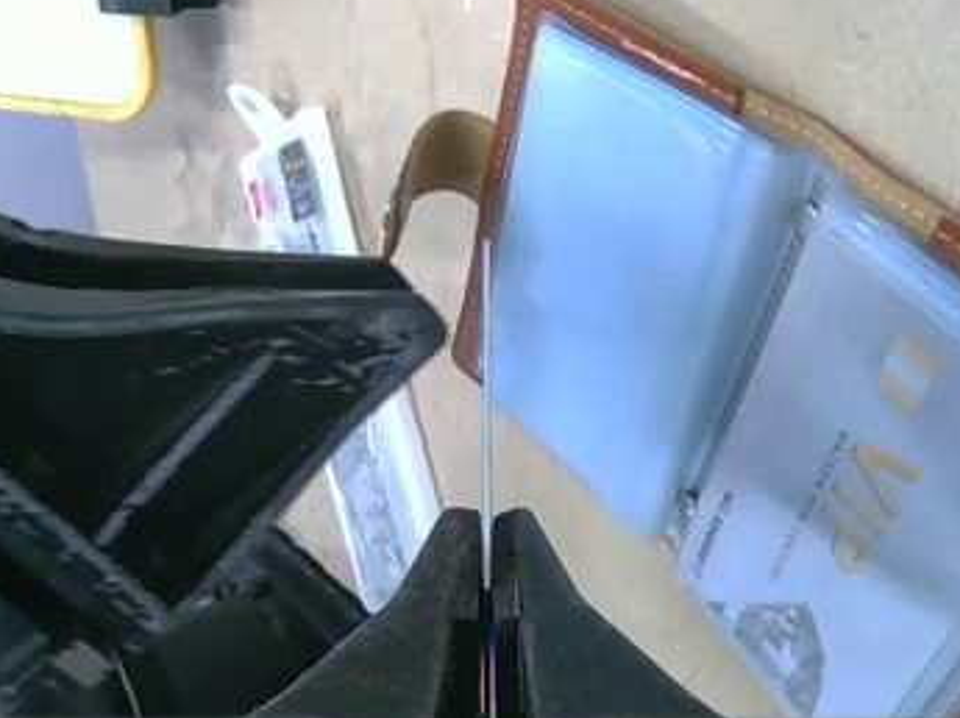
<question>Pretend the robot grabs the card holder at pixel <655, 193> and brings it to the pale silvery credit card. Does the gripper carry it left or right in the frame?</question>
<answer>right</answer>
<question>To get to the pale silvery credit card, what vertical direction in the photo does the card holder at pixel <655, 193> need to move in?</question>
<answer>down</answer>
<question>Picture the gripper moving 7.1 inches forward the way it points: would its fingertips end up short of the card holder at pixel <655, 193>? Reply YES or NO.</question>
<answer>NO.</answer>
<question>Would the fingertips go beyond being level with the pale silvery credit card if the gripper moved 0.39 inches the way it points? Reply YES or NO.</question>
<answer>NO.</answer>
